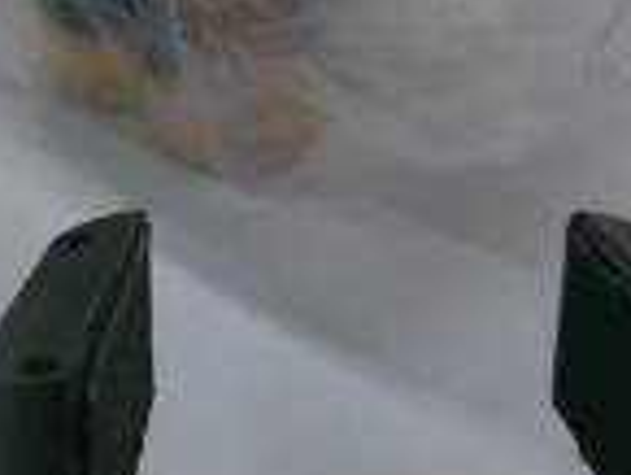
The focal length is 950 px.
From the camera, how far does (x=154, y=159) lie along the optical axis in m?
0.32

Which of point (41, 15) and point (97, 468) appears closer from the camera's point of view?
point (97, 468)

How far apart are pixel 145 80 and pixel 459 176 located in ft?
0.34

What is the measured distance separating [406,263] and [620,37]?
0.302ft

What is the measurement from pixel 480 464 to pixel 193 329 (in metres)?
0.08

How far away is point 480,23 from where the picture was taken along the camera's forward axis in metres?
0.21

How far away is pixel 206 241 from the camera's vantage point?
0.28 meters

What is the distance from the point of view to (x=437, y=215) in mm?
290

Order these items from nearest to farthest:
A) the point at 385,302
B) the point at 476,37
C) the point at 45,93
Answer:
the point at 476,37, the point at 385,302, the point at 45,93

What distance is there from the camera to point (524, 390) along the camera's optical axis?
238 millimetres

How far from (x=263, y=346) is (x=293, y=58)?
0.248 ft

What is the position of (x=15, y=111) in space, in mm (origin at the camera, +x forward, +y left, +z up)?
(344, 111, 47)

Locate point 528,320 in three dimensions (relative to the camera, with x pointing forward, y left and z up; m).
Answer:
(0.256, -0.057, -0.022)

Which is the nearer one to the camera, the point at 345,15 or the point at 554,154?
the point at 345,15

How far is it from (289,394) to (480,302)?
0.198ft

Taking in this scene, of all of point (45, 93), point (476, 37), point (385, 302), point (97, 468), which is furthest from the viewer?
point (45, 93)

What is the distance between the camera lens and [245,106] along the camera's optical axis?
0.26m

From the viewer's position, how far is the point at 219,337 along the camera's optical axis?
0.25 metres

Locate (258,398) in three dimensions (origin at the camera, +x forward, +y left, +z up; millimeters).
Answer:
(238, 14, -40)

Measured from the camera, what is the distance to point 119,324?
0.271ft

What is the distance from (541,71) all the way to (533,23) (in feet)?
0.04

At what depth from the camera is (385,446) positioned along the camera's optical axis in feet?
0.74

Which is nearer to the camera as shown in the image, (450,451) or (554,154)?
(450,451)
